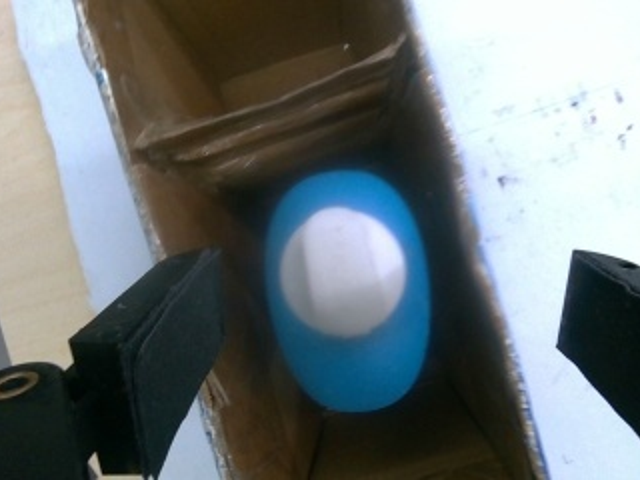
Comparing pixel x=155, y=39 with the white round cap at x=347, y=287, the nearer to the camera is the white round cap at x=347, y=287.
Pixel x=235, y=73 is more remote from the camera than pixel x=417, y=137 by 5.6 in.
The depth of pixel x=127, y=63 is 6.7 in.
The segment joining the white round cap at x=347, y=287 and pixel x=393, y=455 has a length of 5.6 in.
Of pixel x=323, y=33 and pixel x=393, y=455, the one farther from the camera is pixel x=323, y=33.
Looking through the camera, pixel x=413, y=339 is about 5.4 in away.
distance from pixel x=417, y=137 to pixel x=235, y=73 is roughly 7.4 in
